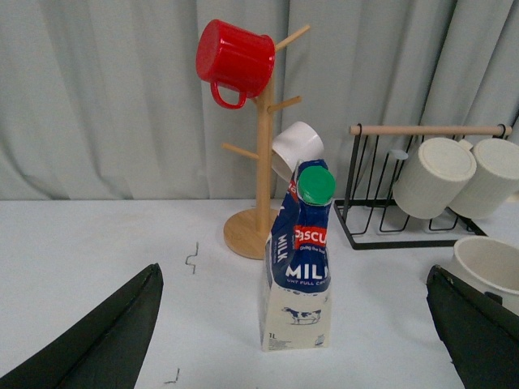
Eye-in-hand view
Operator check: the cup at pixel 235,57 left or right of TCP? Use a full sentence.

Horizontally, the cup at pixel 235,57 is offset from the gripper to the left.

What's the approach distance from the fingertips to the cup at pixel 235,57, in centimeters? Use a full sentence.

Along the tool axis, the cup at pixel 235,57 sits beyond the tool tip by 29.9 centimeters.

Give the vertical distance between the gripper's pointing direction and the cup at pixel 235,57 in the hand-mounted camera view. Give it in centimeters. Use a full sentence.

The gripper's vertical error to the cup at pixel 235,57, expressed in its own frame, is 2.9 centimeters up.

